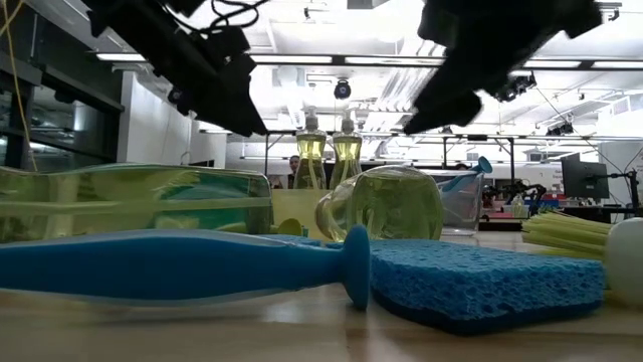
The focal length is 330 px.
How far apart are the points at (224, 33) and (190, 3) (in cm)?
4.9
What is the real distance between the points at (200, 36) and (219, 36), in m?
0.024
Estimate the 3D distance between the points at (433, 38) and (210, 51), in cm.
25.7
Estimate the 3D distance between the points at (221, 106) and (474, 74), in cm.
26.5
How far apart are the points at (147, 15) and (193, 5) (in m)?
0.053
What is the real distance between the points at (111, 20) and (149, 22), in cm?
3.8
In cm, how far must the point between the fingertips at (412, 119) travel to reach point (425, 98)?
3.4
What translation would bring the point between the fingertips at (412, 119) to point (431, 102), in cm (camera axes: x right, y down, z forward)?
0.7, -0.8, -3.3
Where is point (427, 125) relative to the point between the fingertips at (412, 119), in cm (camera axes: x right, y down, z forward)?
2.3, 0.1, 2.7
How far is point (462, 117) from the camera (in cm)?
34.4
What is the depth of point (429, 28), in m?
0.344
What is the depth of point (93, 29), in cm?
34.7
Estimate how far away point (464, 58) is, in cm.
27.7
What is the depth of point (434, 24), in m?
0.335
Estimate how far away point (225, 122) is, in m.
0.465
